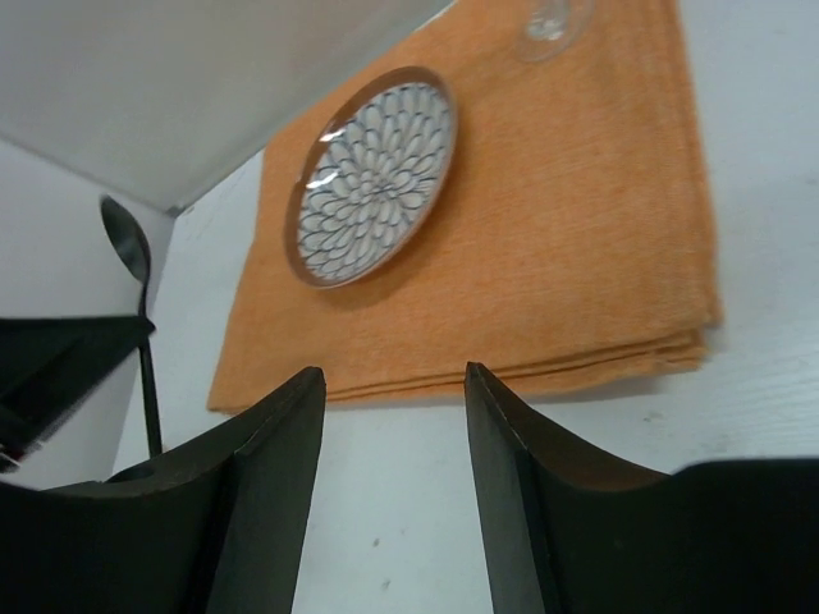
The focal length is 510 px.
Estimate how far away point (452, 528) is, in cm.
30.6
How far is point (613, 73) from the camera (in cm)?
31.4
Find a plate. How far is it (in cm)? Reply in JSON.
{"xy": [374, 173], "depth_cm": 46.1}
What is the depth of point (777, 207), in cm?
24.3
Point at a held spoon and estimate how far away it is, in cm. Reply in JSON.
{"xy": [129, 244], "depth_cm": 28.1}
